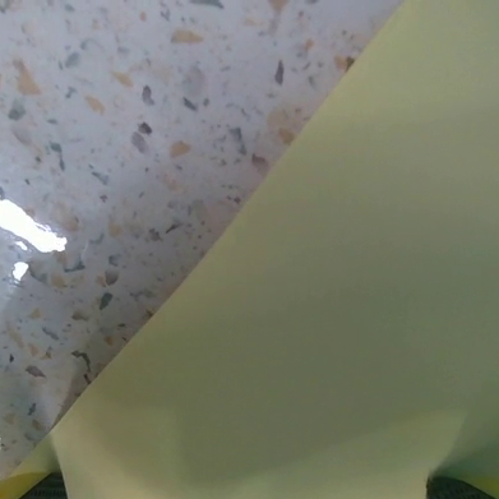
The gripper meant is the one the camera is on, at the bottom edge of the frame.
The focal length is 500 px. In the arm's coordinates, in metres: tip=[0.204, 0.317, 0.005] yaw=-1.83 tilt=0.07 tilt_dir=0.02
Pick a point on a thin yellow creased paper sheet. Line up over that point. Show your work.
Thin yellow creased paper sheet: pixel (431, 280)
Spot straight below the gripper: (255, 497)
Gap right in the image: about 0.026 m
Gap up in the image: about 0.043 m
Image right, in the arm's axes = (cos(yaw), sin(yaw)) = (cos(-1.83), sin(-1.83)) = (-0.256, -0.967)
Image up, in the arm's axes = (-sin(yaw), cos(yaw)) = (0.967, -0.256)
Move = gap right * image right + gap up * image up = 0.026 * (-0.256, -0.967) + 0.043 * (0.967, -0.256) = (0.035, -0.036) m
Target = tip + move = (0.204, 0.317) + (0.035, -0.036) = (0.239, 0.281) m
Distance to move = sqrt(0.035^2 + (-0.036)^2) = 0.050 m
Lined up already (within 0.02 m)? 0.050 >= 0.02, so no
